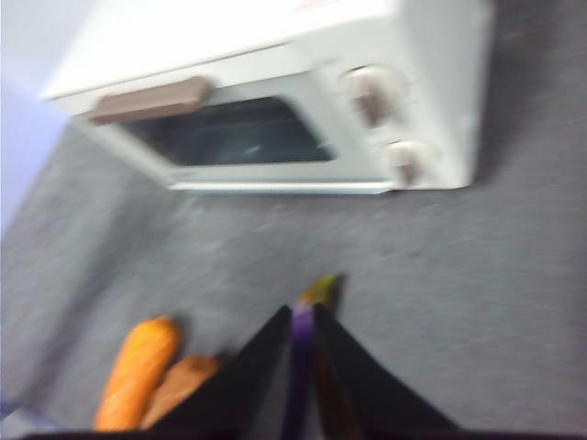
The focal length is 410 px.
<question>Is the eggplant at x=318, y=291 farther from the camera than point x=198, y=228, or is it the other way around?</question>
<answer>Point x=198, y=228</answer>
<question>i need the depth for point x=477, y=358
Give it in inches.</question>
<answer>Approx. 11.7 inches</answer>
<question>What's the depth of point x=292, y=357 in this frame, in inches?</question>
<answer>Approx. 4.4 inches</answer>
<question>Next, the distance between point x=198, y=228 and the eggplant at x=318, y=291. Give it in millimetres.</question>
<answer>Approx. 210 millimetres</answer>
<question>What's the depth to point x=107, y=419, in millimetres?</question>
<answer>Approx. 389 millimetres</answer>
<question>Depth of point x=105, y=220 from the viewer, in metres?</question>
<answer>Approx. 0.628 metres</answer>
